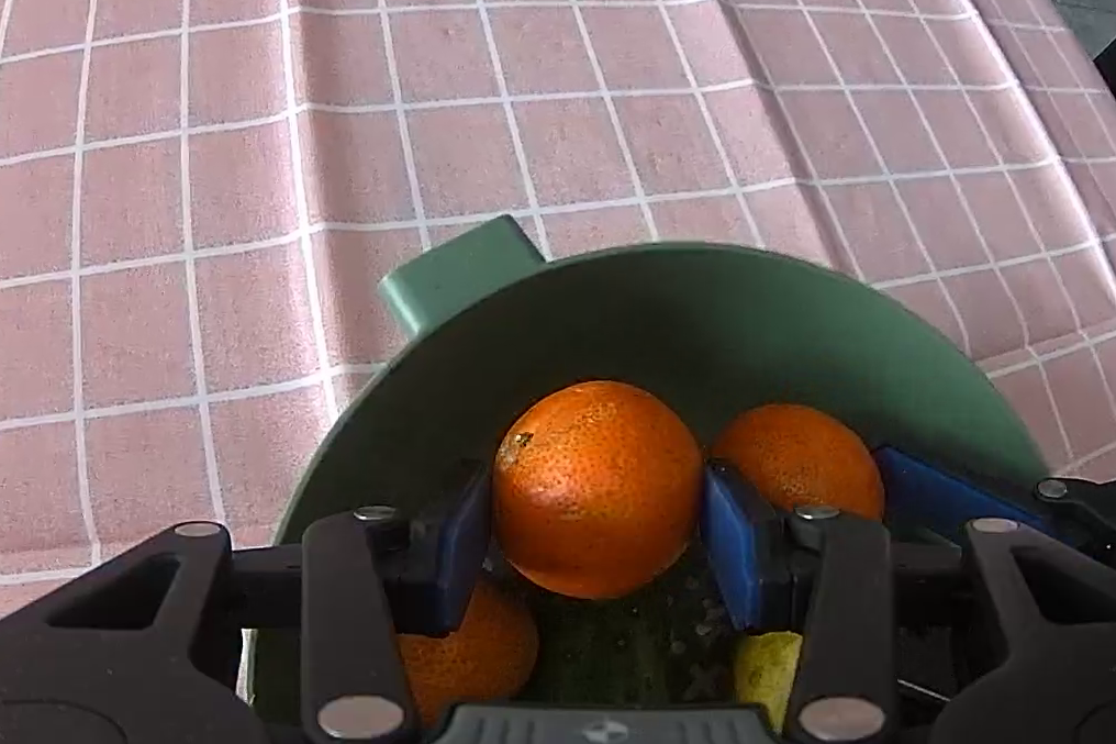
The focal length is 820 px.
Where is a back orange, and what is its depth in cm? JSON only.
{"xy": [596, 475], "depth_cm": 13.1}
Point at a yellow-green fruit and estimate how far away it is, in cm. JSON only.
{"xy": [767, 658], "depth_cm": 18.7}
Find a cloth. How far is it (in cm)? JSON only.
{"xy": [90, 128], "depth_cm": 23.7}
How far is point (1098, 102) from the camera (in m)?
0.413
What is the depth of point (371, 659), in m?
0.069
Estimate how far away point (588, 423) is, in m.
0.136
